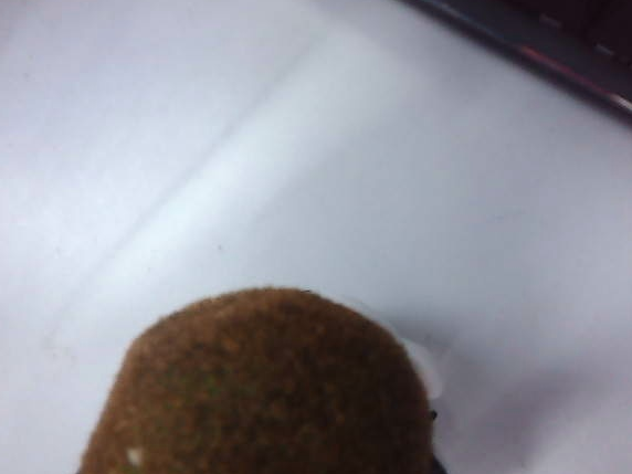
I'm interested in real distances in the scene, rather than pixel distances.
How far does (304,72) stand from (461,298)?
95mm

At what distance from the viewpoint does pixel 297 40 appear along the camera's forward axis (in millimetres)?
180

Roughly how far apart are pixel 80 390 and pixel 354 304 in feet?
0.358

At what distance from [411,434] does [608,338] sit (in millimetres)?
103

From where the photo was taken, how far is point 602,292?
15.0 centimetres

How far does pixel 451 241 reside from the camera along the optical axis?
0.530 ft

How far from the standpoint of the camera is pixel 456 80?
0.542 feet

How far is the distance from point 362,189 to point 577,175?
0.066 metres

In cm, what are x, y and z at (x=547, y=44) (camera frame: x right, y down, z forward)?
(6.4, -5.3, 13.8)

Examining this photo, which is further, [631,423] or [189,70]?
[189,70]

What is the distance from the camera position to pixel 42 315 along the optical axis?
0.642 feet

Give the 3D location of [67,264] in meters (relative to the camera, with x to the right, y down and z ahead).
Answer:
(-0.096, 0.011, 0.195)

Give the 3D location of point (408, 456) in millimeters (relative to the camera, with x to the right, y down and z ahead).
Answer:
(13, 31, 72)

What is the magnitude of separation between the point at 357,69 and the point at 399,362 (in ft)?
0.402

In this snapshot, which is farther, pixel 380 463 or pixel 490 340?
pixel 490 340

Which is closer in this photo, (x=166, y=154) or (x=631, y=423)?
(x=631, y=423)

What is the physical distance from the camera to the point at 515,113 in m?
0.160

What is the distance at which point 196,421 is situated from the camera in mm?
64

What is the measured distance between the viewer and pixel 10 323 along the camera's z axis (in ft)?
0.653

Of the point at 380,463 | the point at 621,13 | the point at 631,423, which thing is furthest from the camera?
the point at 631,423

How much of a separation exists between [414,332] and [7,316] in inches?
6.22

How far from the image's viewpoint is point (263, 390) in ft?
0.218

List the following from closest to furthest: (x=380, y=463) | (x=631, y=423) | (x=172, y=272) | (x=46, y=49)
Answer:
(x=380, y=463) < (x=631, y=423) < (x=172, y=272) < (x=46, y=49)
